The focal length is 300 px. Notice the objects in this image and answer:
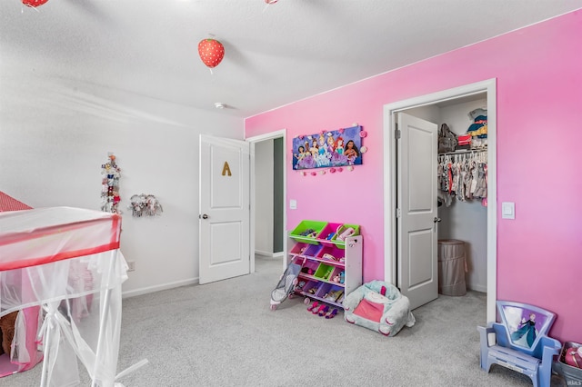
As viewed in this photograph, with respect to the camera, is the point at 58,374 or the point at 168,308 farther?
the point at 168,308

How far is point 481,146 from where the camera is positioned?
3.36 meters

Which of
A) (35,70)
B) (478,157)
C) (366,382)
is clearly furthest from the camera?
(478,157)

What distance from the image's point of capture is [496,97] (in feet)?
7.29

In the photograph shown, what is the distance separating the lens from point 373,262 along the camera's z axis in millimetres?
2980

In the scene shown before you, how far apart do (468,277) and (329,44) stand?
3177mm

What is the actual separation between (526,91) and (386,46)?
1026 mm

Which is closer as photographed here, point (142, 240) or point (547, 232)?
point (547, 232)

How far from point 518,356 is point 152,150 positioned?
3.85 m

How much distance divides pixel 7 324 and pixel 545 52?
13.4 feet

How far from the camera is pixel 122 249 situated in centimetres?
339

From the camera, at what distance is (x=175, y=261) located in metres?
3.79

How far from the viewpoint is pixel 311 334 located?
2.46 meters

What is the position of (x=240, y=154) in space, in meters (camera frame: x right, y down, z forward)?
(-0.72, -0.55, 4.29)

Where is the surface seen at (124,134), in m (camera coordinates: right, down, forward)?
(-1.89, -0.66, 3.40)

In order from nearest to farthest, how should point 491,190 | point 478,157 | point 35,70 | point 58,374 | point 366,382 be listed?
point 58,374
point 366,382
point 491,190
point 35,70
point 478,157

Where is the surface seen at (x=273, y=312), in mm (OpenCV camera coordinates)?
(-172, 1160, 2908)

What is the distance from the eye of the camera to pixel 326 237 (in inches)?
128

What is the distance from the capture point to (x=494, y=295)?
7.25 feet

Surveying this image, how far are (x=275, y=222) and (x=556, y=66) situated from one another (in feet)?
14.3

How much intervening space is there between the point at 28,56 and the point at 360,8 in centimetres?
272

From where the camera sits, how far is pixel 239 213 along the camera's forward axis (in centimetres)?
427

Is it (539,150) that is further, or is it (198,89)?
(198,89)
